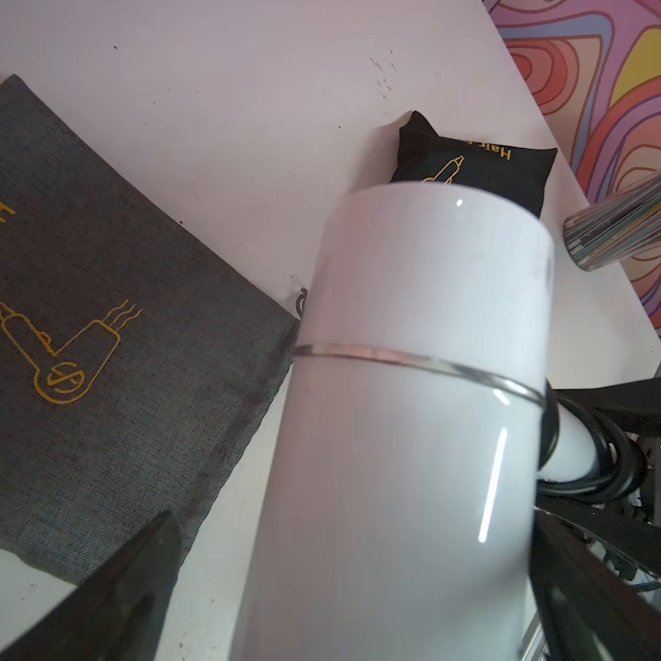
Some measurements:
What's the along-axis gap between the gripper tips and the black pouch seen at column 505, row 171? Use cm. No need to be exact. ~34 centimeters
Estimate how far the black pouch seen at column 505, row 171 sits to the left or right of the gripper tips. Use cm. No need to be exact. 16 centimeters right
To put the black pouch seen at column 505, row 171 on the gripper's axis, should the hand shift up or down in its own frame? up
